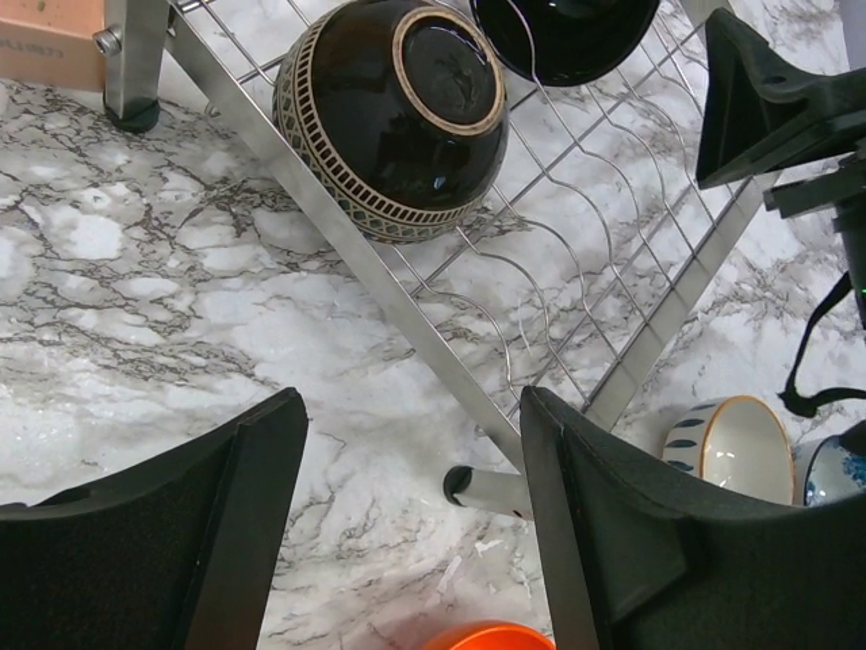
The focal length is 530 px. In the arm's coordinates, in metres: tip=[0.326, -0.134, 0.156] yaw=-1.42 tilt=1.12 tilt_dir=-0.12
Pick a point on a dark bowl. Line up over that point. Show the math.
Dark bowl: at (389, 95)
Going straight down, the gripper lands at: (287, 411)
Gap right in the image ≈ 0.005 m
Gap up in the image ≈ 0.115 m
Image right, in the arm's axes = (cos(yaw), sin(yaw)) = (cos(-1.42), sin(-1.42)) = (0.150, -0.989)
Image up, in the arm's axes = (-sin(yaw), cos(yaw)) = (0.989, 0.150)
Move = gap right × image right + gap up × image up = 0.005 × (0.150, -0.989) + 0.115 × (0.989, 0.150) = (0.114, 0.012) m
Target = tip + move = (0.326, -0.134) + (0.114, 0.012) = (0.440, -0.122) m
Distance to move = √(0.114² + 0.012²) = 0.115 m
Lined up to begin with (within 0.02 m)? 0.115 ≥ 0.02, so no
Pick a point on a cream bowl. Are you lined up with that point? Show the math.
Cream bowl: at (728, 440)
Going straight down, the gripper lands at: (287, 411)
Gap right in the image ≈ 0.335 m
Gap up in the image ≈ -0.021 m
Image right, in the arm's axes = (cos(yaw), sin(yaw)) = (cos(-1.42), sin(-1.42)) = (0.150, -0.989)
Image up, in the arm's axes = (-sin(yaw), cos(yaw)) = (0.989, 0.150)
Move = gap right × image right + gap up × image up = 0.335 × (0.150, -0.989) + (-0.021) × (0.989, 0.150) = (0.029, -0.334) m
Target = tip + move = (0.326, -0.134) + (0.029, -0.334) = (0.355, -0.468) m
Distance to move = √(0.029² + (-0.334)²) = 0.335 m
Lined up (within 0.02 m)? 0.335 ≥ 0.02, so no
